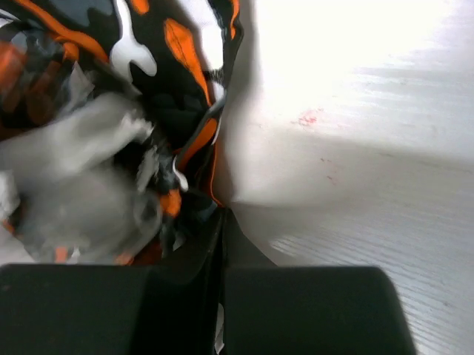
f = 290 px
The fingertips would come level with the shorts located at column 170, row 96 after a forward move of 0.7 cm.
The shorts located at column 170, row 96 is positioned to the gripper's left.
